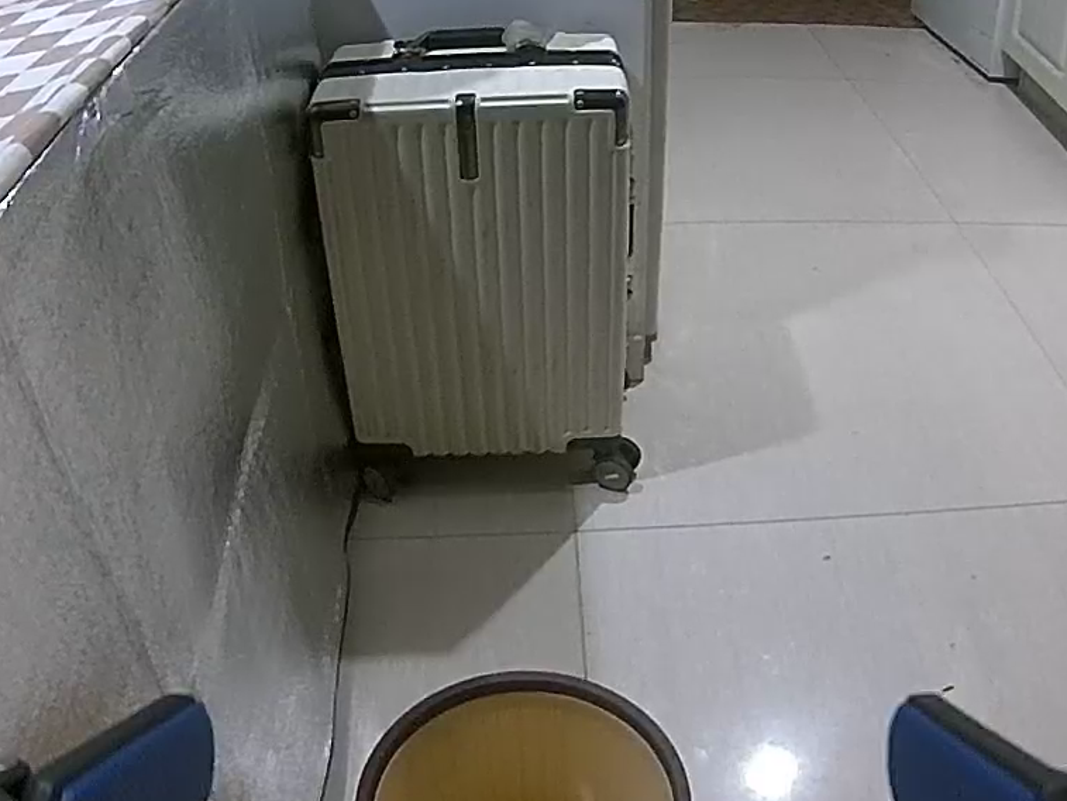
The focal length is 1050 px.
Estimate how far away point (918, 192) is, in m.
1.987
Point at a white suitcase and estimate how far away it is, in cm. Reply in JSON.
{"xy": [470, 162], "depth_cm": 106.7}
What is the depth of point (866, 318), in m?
1.645
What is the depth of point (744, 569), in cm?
125.0
